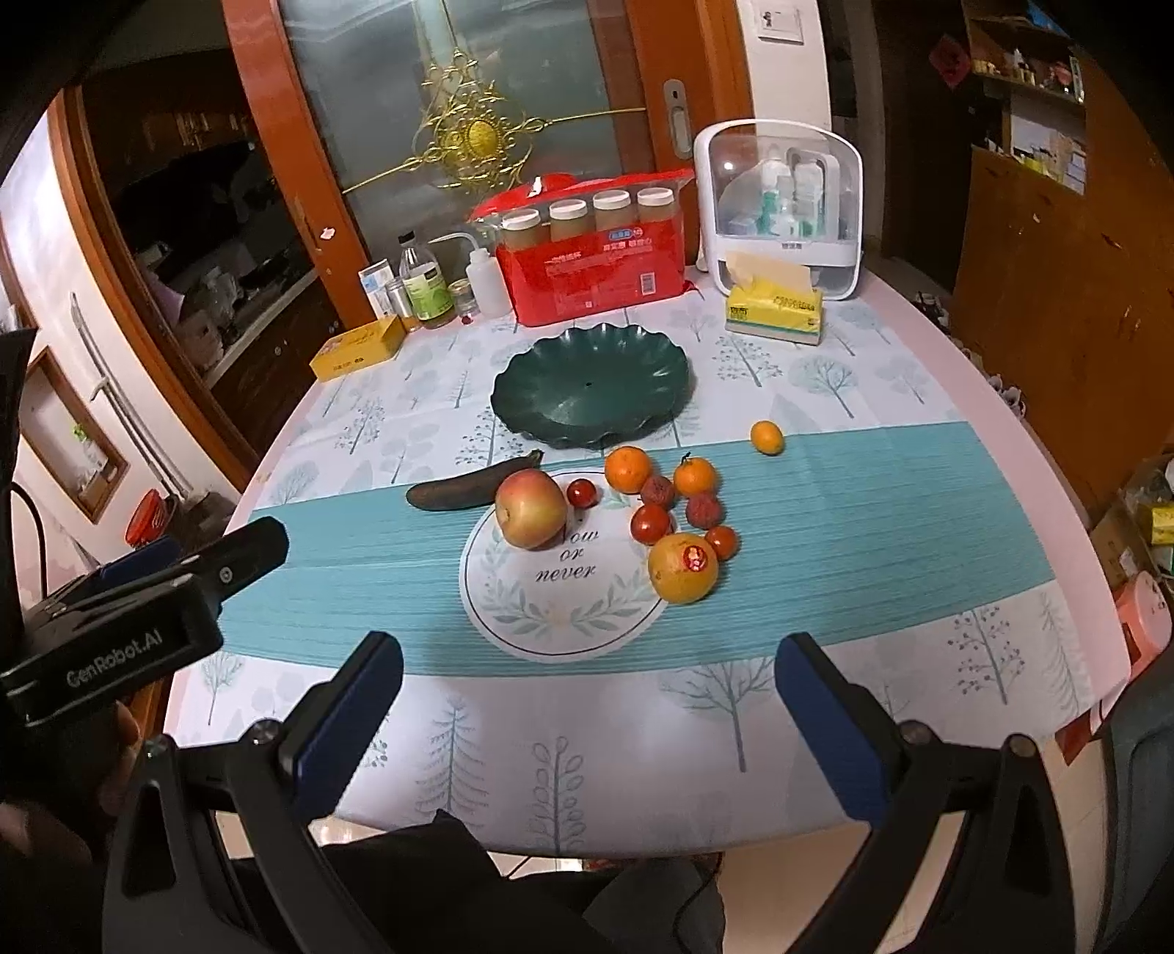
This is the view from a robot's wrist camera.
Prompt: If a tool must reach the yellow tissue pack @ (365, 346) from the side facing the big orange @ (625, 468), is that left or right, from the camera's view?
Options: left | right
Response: right

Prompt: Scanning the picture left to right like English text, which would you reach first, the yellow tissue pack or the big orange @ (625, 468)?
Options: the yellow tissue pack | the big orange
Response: the yellow tissue pack

